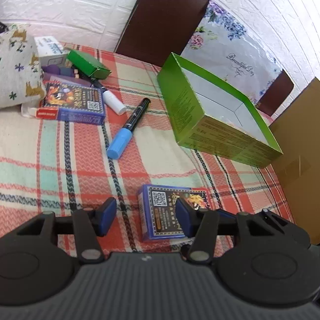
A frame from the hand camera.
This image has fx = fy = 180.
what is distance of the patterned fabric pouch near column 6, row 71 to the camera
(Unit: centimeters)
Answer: Approximately 12.9 centimeters.
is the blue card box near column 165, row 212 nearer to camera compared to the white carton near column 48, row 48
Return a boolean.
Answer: True
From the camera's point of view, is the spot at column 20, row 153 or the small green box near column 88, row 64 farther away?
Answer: The small green box near column 88, row 64.
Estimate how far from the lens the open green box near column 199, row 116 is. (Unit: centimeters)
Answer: Approximately 23.9 centimeters.
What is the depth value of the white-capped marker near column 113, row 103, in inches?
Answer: Approximately 9.7 inches.
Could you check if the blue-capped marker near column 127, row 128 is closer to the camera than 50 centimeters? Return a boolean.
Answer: True
